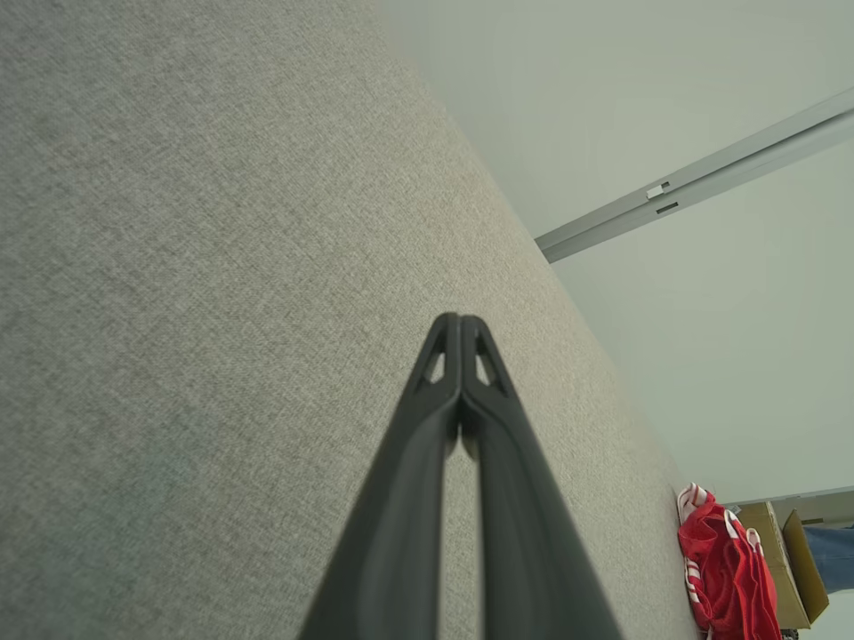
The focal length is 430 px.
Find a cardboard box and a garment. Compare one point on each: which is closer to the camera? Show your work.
Cardboard box: at (783, 551), depth ~ 103.4 cm
Garment: at (726, 568), depth ~ 41.1 cm
Depths: 41.1 < 103.4
Closer to the camera: garment
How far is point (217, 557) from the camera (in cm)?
12.0
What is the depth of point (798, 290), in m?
0.69
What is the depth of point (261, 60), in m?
0.19
